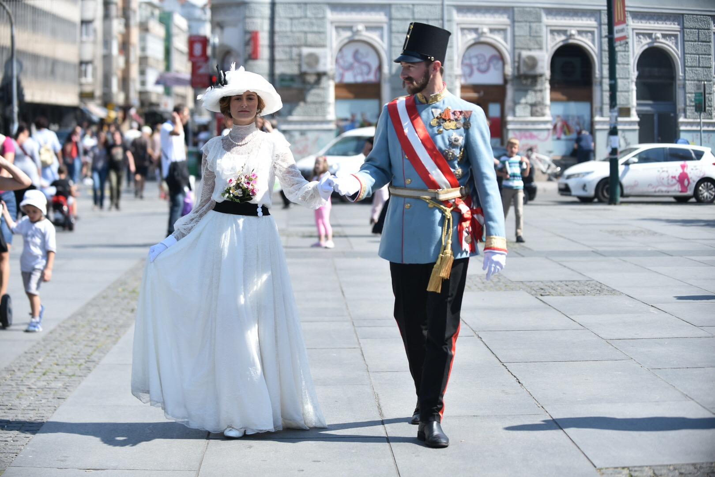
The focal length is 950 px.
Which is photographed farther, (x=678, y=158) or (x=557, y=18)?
(x=557, y=18)

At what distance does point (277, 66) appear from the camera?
2798 centimetres

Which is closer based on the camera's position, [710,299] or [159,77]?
[710,299]

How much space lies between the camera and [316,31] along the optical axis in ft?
91.4

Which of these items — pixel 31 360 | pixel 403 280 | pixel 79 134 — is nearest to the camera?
pixel 403 280

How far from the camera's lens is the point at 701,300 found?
860cm

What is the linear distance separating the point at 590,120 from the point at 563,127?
2004 millimetres

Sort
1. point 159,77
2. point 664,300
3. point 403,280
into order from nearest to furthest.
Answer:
point 403,280
point 664,300
point 159,77

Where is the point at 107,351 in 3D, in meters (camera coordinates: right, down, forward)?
(-1.97, 0.89, 7.50)

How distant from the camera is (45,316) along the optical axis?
9000 mm

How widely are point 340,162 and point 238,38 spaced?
798 centimetres

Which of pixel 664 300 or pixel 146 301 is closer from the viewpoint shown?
pixel 146 301

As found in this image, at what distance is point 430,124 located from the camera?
16.2 ft

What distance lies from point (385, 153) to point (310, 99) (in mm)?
23240

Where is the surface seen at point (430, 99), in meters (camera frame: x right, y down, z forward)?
(0.38, -0.73, 4.99)

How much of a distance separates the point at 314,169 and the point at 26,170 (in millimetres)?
4247

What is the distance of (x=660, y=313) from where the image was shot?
26.2ft

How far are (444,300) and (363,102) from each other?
2414 cm

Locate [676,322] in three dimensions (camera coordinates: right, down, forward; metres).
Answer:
(2.55, 0.67, 7.60)

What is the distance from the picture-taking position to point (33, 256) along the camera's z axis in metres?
8.36

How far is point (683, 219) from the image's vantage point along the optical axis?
16.1m

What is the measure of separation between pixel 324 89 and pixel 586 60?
7560 mm

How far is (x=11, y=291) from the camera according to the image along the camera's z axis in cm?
1045
